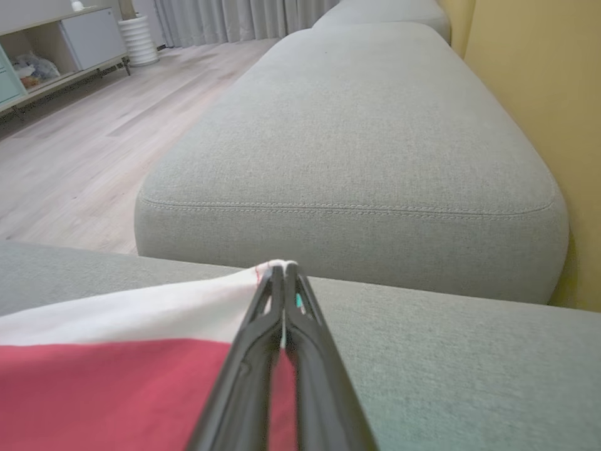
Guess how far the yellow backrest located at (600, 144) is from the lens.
About 0.349 metres.
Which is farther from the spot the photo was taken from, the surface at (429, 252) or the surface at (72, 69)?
The farther one is the surface at (72, 69).
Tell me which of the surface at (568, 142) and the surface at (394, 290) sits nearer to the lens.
That's the surface at (394, 290).
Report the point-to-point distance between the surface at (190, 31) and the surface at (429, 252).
Roughly 3.822 metres.
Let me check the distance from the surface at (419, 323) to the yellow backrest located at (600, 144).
That's roughly 0.328 metres.
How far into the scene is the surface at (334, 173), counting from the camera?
It's about 0.378 metres away.
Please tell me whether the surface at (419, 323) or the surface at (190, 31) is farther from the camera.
The surface at (190, 31), by depth.
